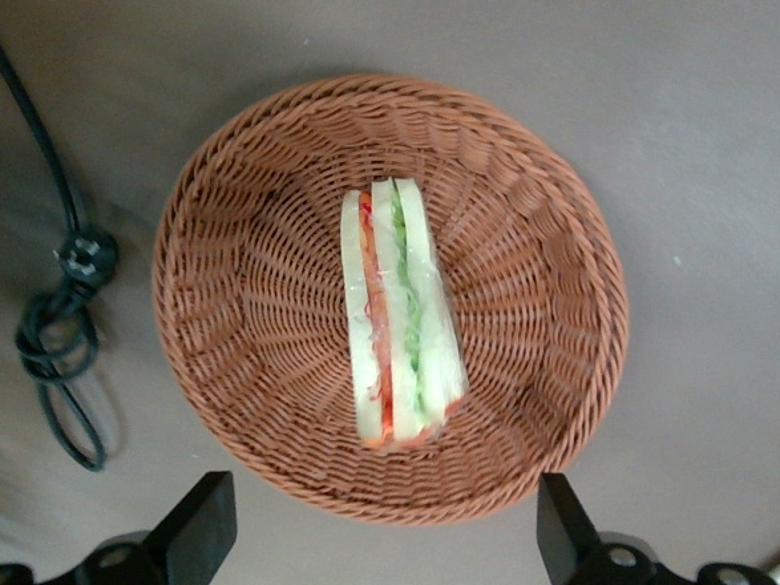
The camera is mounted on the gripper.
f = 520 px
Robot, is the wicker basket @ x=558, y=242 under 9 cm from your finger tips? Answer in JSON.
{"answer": false}
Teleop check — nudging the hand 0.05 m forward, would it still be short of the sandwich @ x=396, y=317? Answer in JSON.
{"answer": true}
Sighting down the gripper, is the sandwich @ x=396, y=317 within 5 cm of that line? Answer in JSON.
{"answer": true}
